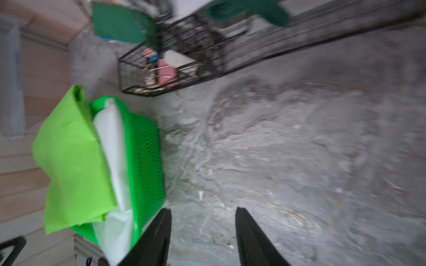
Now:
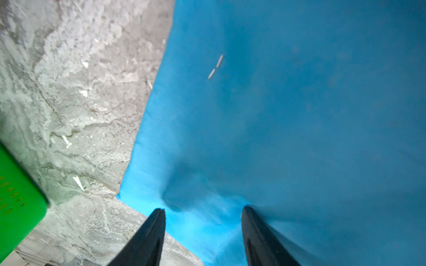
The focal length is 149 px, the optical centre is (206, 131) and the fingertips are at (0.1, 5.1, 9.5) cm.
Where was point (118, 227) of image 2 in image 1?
[211, 231]
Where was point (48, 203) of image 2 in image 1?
[162, 202]
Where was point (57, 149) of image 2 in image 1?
[200, 174]
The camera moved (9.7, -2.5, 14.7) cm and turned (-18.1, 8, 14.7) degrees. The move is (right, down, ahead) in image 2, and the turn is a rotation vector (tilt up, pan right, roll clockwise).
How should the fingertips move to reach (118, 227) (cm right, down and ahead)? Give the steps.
Same point in image 1: (211, 231)
Lens distortion: small
Corrected for the turn = (211, 231) rotated by (18.1, -8, -14.7) degrees = (207, 172)
Disparity in x = 207 − 118 = 89 px
Pixels from centre = 207 − 206 = 1 px
Depth = (focal length × move right − pixels from centre × move ahead) ÷ disparity = (149 × 9.7 − 1 × 14.7) ÷ 89 = (1445.3 − 14.7) ÷ 89 = 1430.6 ÷ 89 = 16.1 cm
Right of the camera ≈ -9.5 cm
Down from the camera ≈ 9.7 cm
From the fingertips = (right, down, depth) − fingertips = (-9.5, 9.7, 16.1) − (0.1, 5.1, 9.5) = (-9.6, 4.6, 6.6) cm
Would closing now pinch that exact spot? no
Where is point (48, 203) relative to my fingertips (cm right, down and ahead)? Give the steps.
Same point in image 1: (162, 202)
Lens distortion: small
Corrected for the turn = (162, 202) rotated by (18.1, -8, -14.7) degrees = (157, 163)
Disparity in x = 157 − 48 = 109 px
Pixels from centre = 157 − 206 = -49 px
Depth = (focal length × move right − pixels from centre × move ahead) ÷ disparity = (149 × 9.7 − (-49) × 14.7) ÷ 109 = (1445.3 − (-720.3)) ÷ 109 = 2165.6 ÷ 109 = 19.9 cm
Right of the camera ≈ -21.1 cm
Down from the camera ≈ 9.0 cm
From the fingertips = (right, down, depth) − fingertips = (-21.1, 9.0, 19.9) − (0.1, 5.1, 9.5) = (-21.2, 3.9, 10.4) cm
Would closing now pinch that exact spot? no
